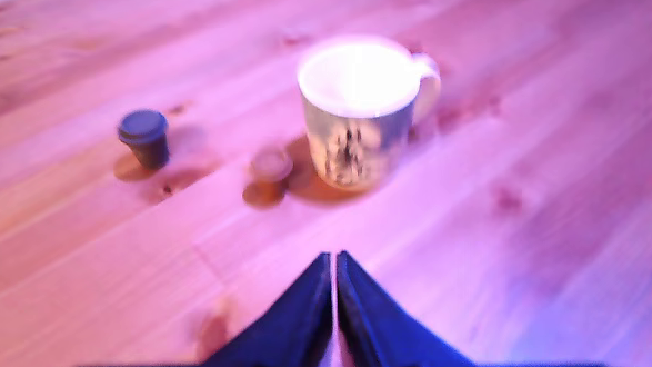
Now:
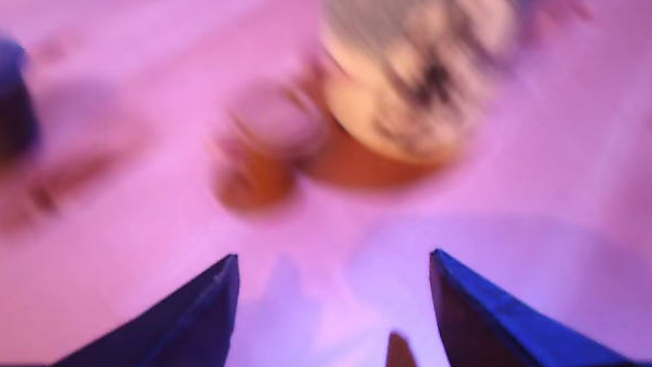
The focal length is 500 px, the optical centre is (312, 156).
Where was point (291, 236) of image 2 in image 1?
[273, 219]
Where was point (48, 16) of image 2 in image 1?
[177, 83]
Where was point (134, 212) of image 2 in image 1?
[206, 199]
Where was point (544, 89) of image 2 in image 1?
[439, 158]
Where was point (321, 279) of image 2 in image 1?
[281, 240]
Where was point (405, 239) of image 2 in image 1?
[326, 228]
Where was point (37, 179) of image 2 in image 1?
[164, 178]
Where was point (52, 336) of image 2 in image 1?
[166, 245]
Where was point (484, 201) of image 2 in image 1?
[372, 215]
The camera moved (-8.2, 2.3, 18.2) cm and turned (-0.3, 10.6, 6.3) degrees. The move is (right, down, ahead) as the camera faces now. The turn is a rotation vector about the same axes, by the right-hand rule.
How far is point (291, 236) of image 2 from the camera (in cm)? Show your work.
Same point in image 1: (273, 219)
Lens distortion: small
Without the rotation = (273, 219) rotated by (0.3, -10.6, -6.3) degrees = (185, 227)
Shift in x = 185 − 291 = -106 px
Pixels from centre = 185 − 312 = -127 px
Depth = (focal length × move right − pixels from centre × move ahead) ÷ shift = (500 × (-8.2) − (-127) × 18.2) ÷ (-106) = (-4100 − (-2311.4)) ÷ (-106) = -1788.6 ÷ (-106) = 16.9 cm
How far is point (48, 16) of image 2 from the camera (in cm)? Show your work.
Same point in image 1: (177, 83)
Lens distortion: small
Without the rotation = (177, 83) rotated by (0.3, -10.6, -6.3) degrees = (63, 97)
Shift in y = 97 − 16 = 81 px
Pixels from centre = 97 − 156 = -59 px
Depth = (focal length × move down − pixels from centre × move ahead) ÷ shift = (500 × 2.3 − (-59) × 18.2) ÷ 81 = (1150 − (-1073.8)) ÷ 81 = 2223.8 ÷ 81 = 27.5 cm
